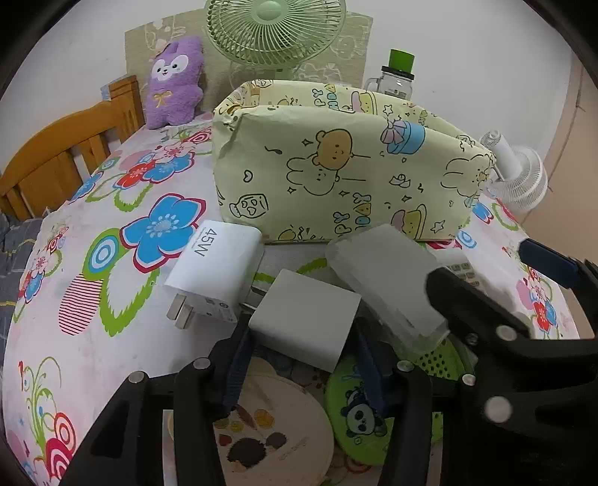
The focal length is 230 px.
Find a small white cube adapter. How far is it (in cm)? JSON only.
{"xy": [304, 317], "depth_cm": 10.2}
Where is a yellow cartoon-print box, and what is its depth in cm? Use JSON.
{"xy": [314, 161], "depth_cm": 11.3}
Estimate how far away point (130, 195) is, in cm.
20.5
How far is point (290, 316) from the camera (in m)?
0.10
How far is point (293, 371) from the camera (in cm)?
11.5
